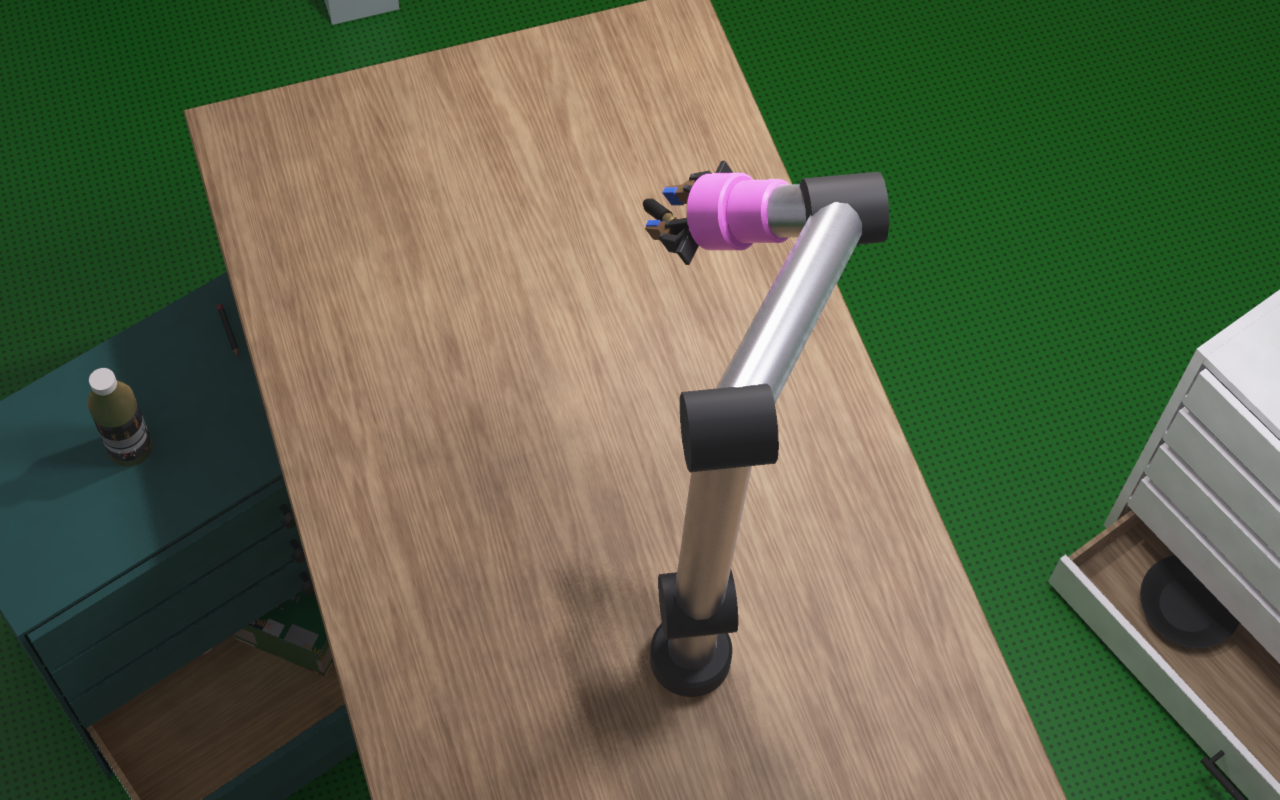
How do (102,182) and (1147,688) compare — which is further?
(102,182)

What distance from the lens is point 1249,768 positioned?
9.173 feet

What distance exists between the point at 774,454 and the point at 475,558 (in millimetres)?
655

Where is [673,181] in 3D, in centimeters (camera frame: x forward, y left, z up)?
(245.2, -4.1, 26.9)

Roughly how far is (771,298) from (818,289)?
0.05 meters

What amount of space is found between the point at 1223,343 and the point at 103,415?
143.3 cm

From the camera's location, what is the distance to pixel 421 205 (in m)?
2.42

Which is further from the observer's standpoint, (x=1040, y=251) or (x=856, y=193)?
(x=1040, y=251)

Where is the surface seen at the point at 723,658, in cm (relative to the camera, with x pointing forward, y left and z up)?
(210.8, -8.9, -27.4)

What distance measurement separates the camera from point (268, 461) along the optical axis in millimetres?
2498

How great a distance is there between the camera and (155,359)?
2566 mm

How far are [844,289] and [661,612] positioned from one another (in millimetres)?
1347

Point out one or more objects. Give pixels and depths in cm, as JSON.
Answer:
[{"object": "plug", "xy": [657, 210], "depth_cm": 199.2}]

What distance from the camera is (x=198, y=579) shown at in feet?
8.33

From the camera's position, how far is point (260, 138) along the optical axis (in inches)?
97.10

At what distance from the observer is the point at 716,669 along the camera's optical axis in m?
2.10

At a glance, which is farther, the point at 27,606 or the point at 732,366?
the point at 27,606

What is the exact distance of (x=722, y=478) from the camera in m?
1.67
